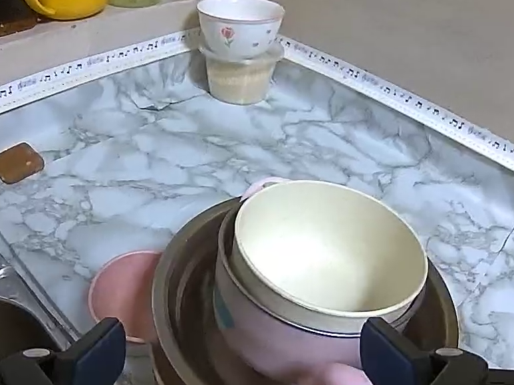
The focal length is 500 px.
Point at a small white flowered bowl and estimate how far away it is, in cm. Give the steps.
Position in the image: (240, 26)
Endpoints: (201, 27), (279, 27)
Size in the image = 279 − 201 = 78 px
Actual size ≈ 9.6 cm
Depth = focal length × actual size / size in the image = 500 × 9.6 / 78 = 61.5 cm
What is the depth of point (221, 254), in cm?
25.8
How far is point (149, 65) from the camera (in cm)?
63.6
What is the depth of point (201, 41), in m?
0.625
